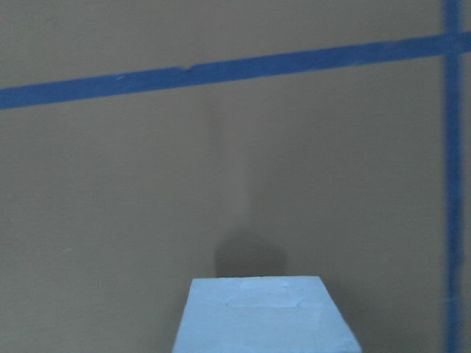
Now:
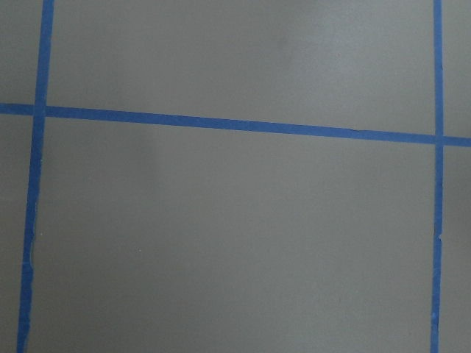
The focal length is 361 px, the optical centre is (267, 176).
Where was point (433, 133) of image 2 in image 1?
out of view
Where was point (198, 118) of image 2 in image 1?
out of view
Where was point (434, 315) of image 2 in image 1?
out of view
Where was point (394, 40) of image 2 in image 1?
out of view
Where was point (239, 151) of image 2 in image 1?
out of view
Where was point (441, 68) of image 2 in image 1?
out of view
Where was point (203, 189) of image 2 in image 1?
out of view
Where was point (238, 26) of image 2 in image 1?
out of view
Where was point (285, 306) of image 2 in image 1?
out of view
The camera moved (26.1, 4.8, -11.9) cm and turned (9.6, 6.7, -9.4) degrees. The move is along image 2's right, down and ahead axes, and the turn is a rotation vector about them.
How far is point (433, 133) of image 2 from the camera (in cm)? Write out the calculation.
Same point in image 1: out of view, so can't triangulate
Estimated depth ≈ 38.7 cm
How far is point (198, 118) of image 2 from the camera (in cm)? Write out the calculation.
Same point in image 1: out of view, so can't triangulate
Estimated depth ≈ 34.6 cm
